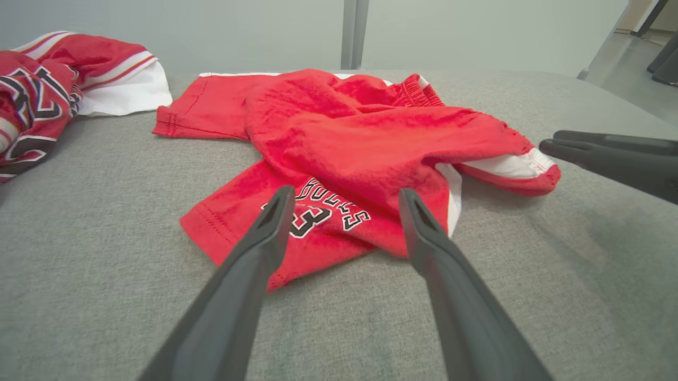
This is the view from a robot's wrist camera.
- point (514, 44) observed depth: 779 millimetres
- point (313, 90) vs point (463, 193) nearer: point (463, 193)
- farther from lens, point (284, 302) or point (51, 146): point (51, 146)
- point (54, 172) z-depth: 195 millimetres
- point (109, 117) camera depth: 252 millimetres
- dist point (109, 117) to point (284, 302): 263 millimetres
